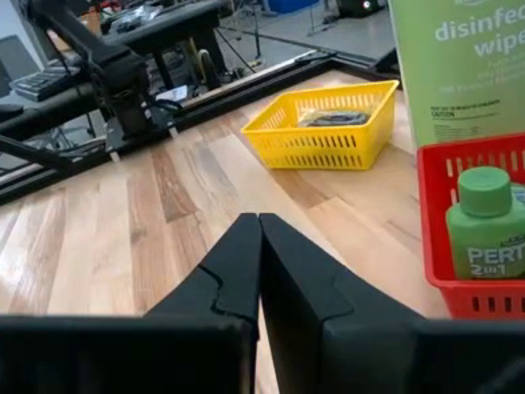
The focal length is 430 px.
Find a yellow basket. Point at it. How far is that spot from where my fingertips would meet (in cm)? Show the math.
Where the fingertips would meet: at (259, 231), depth ≈ 10.9 cm
Yellow basket: at (321, 147), depth ≈ 45.5 cm
Forward = object depth - fingertip depth = 45.5 - 10.9 = 34.6 cm
Right of the fingertips ≈ 10.0 cm
Down from the fingertips ≈ -3.0 cm
Total distance = sqrt(forward^2 + right^2 + down^2) = sqrt(34.6^2 + 10.0^2 + (-3.0)^2) = 36.1 cm
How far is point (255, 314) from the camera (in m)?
0.061
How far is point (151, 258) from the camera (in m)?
0.436
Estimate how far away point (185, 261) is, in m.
0.411
